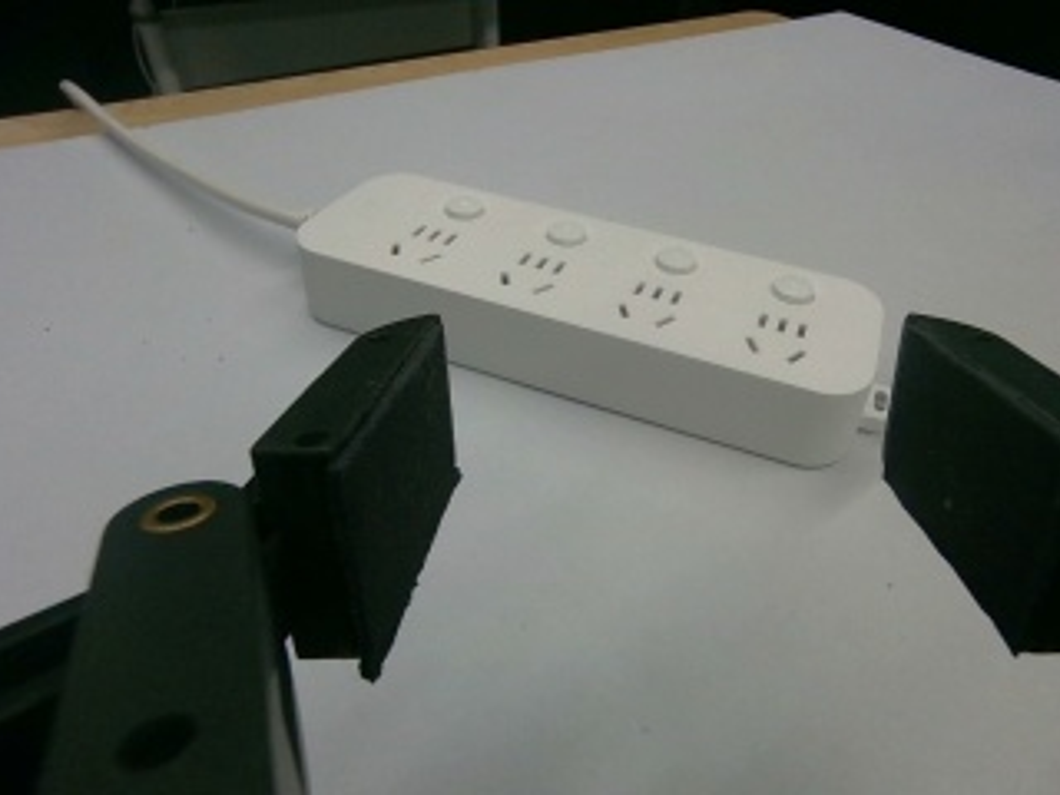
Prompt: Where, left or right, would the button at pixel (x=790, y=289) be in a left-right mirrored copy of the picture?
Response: left

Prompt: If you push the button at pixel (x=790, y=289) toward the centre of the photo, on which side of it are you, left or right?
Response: right

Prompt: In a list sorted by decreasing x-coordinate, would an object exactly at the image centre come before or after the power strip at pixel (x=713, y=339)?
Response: after

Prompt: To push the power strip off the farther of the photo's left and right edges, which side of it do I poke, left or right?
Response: right

